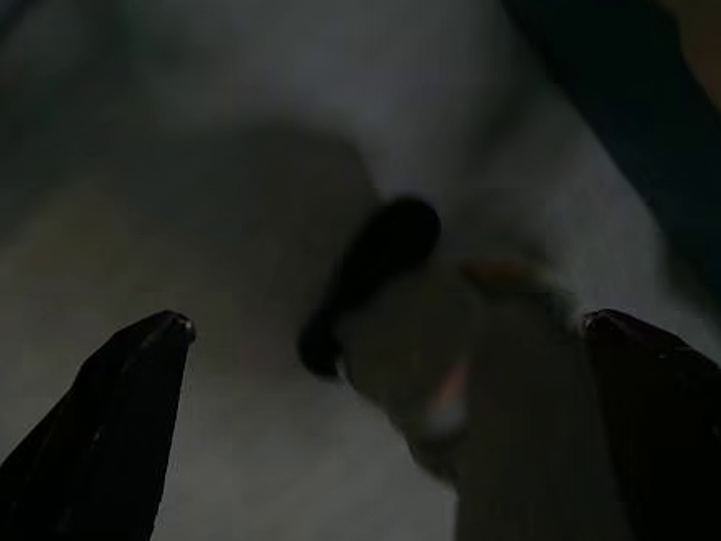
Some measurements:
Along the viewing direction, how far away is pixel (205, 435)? about 62.9 centimeters
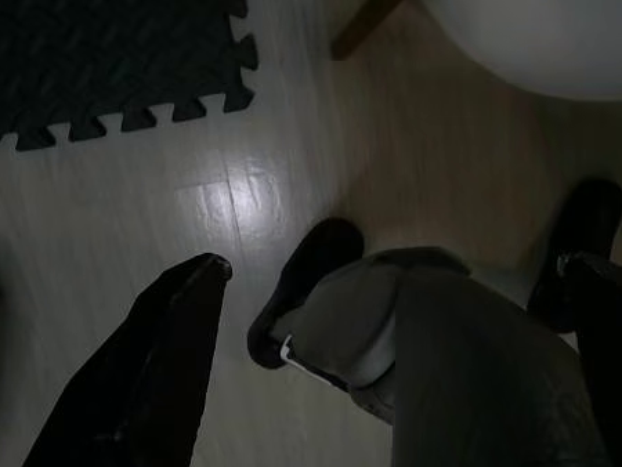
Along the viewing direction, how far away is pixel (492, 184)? about 62.5 centimeters
